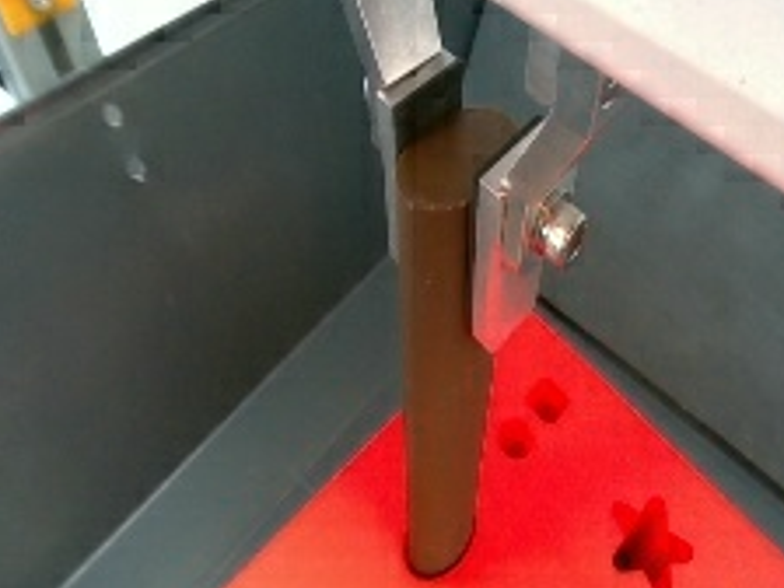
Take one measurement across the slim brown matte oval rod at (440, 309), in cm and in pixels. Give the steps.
Actual size ~ 15.0 cm
Opposite edges: (417, 571), (458, 114)
Size in the image = sqrt((458 - 417)**2 + (571 - 114)**2) = 459 px
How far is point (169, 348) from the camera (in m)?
0.282
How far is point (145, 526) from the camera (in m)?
0.288
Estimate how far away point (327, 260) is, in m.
0.347
